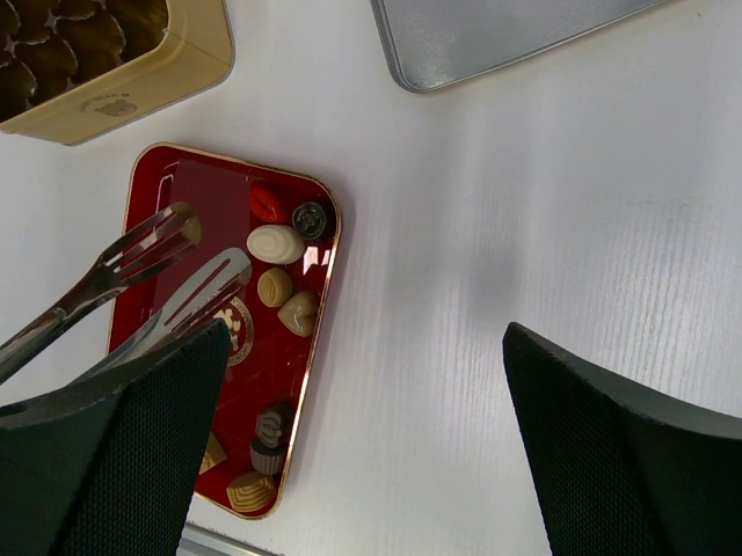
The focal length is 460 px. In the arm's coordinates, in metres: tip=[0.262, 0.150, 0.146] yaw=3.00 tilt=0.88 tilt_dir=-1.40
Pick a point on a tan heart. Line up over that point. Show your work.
Tan heart: pixel (299, 309)
Where the gripper would land: (446, 297)
Gap right in the image ≈ -0.092 m
Gap up in the image ≈ -0.010 m
Image right, in the arm's axes = (cos(yaw), sin(yaw)) = (cos(3.00), sin(3.00)) = (-0.990, 0.141)
Image up, in the arm's axes = (-sin(yaw), cos(yaw)) = (-0.141, -0.990)
Move = gap right × image right + gap up × image up = -0.092 × (-0.990, 0.141) + (-0.010) × (-0.141, -0.990) = (0.092, -0.003) m
New position = tip + move = (0.262, 0.150) + (0.092, -0.003) = (0.354, 0.147) m
Distance to move = √(0.092² + (-0.003)²) = 0.092 m
Already lined up (within 0.02 m)? 0.092 ≥ 0.02, so no
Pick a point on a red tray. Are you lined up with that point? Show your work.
Red tray: pixel (269, 370)
Where the gripper would land: (446, 297)
Gap right in the image ≈ -0.122 m
Gap up in the image ≈ -0.055 m
Image right, in the arm's axes = (cos(yaw), sin(yaw)) = (cos(3.00), sin(3.00)) = (-0.990, 0.141)
Image up, in the arm's axes = (-sin(yaw), cos(yaw)) = (-0.141, -0.990)
Move = gap right × image right + gap up × image up = -0.122 × (-0.990, 0.141) + (-0.055) × (-0.141, -0.990) = (0.129, 0.037) m
New position = tip + move = (0.262, 0.150) + (0.129, 0.037) = (0.391, 0.187) m
Distance to move = √(0.129² + 0.037²) = 0.134 m
Lined up (within 0.02 m)? 0.134 ≥ 0.02, so no
